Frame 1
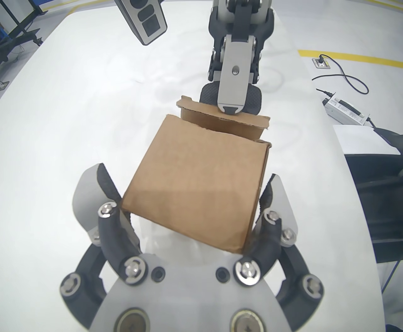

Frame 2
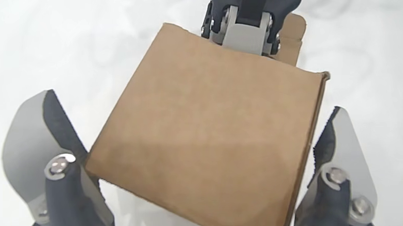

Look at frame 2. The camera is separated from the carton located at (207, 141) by 9.9 centimeters.
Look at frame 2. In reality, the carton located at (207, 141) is 8.2 centimeters wide.
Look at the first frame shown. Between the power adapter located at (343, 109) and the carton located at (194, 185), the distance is 125.5 centimeters.
